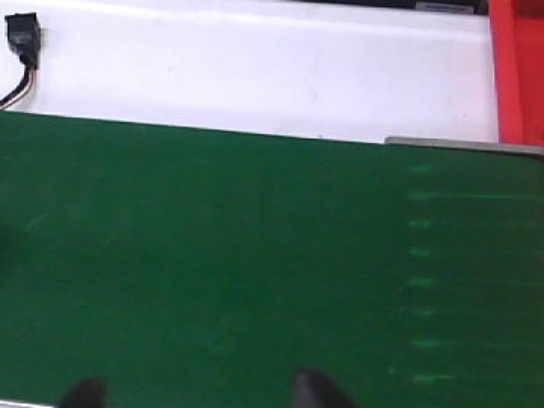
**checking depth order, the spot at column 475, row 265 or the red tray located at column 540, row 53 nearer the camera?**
spot at column 475, row 265

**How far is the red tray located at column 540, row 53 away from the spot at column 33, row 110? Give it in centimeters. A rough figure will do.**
32

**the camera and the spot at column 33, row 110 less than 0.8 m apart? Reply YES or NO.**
YES.

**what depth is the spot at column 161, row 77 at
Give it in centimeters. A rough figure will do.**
48

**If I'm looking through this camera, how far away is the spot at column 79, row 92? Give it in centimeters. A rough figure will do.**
47

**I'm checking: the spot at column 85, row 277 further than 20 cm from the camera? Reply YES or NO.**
YES.

